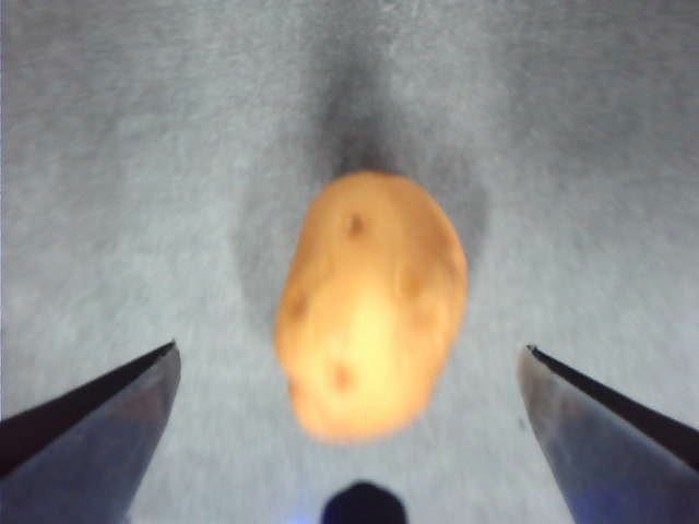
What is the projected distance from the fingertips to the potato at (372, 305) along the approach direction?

1.0 inches

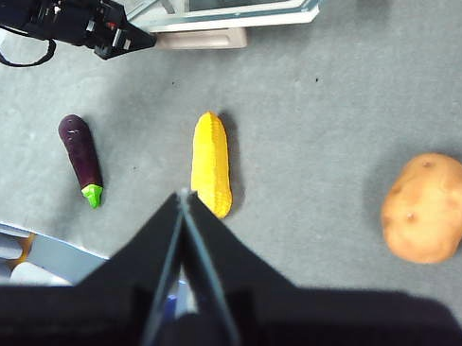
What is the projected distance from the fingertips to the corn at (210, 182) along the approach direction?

12.0 inches

